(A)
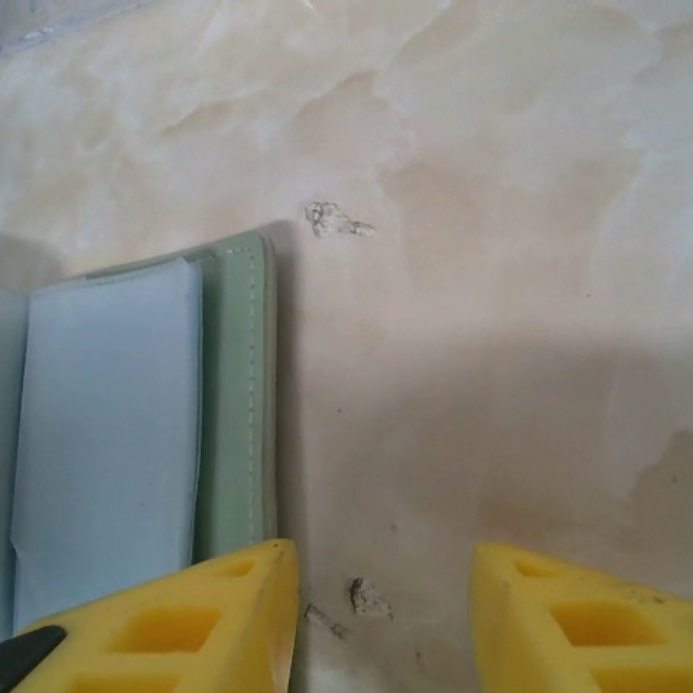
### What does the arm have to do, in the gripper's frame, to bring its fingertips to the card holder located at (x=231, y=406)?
left by 0.030 m, up by 0.014 m, forward by 0.028 m

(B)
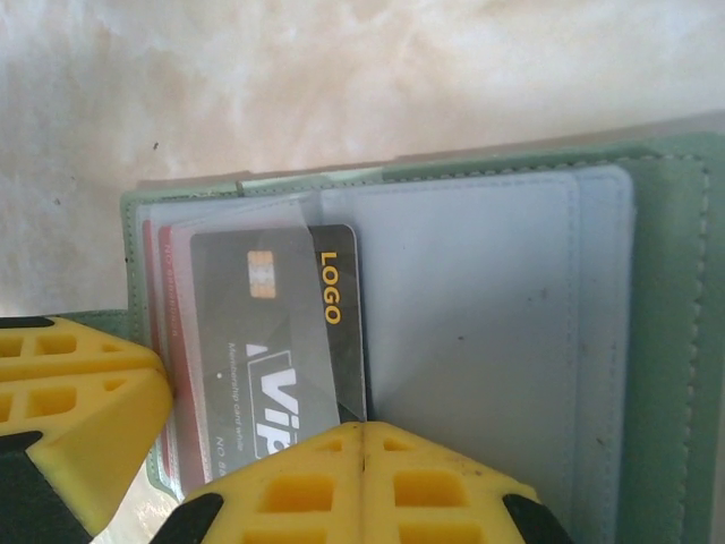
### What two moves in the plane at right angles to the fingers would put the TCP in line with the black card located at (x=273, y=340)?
left by 0.022 m, up by 0.013 m

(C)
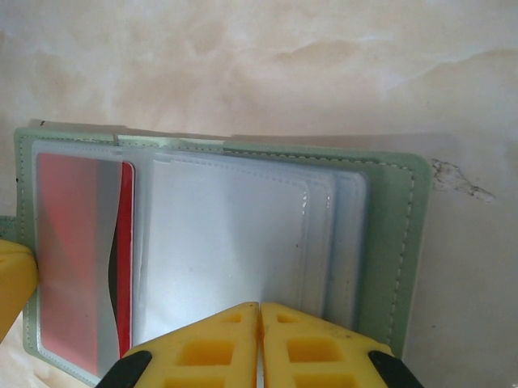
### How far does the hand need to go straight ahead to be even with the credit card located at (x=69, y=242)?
about 0.039 m

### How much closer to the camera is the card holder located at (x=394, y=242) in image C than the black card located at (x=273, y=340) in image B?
0.023 m

